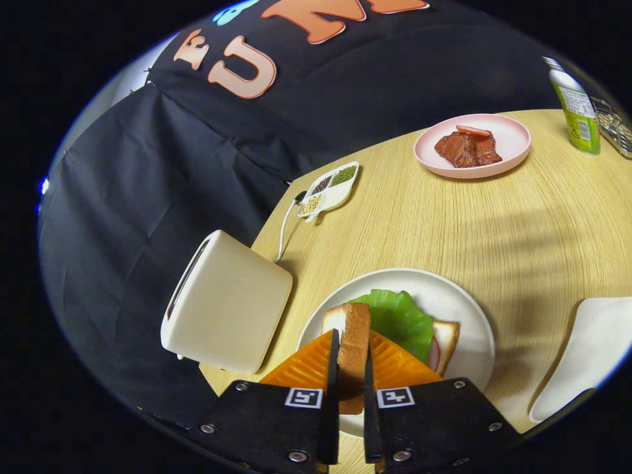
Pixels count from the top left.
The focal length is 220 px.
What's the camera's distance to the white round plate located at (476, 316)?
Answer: The white round plate located at (476, 316) has a depth from the camera of 4.6 in.
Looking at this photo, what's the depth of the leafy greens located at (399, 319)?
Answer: The depth of the leafy greens located at (399, 319) is 6.4 in.
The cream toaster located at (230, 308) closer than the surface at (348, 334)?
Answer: Nope
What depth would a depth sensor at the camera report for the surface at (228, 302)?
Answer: In this image, the depth of the surface at (228, 302) is roughly 10.4 in.
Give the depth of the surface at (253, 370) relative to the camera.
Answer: The distance from the camera to the surface at (253, 370) is 10.2 in.
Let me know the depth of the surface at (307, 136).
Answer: The range from the camera to the surface at (307, 136) is 29.4 in.
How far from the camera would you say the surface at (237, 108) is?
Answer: The estimated depth of the surface at (237, 108) from the camera is 27.9 in.
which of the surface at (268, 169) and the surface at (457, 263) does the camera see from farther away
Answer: Comparing the surface at (457, 263) and the surface at (268, 169), the more distant object is the surface at (268, 169).
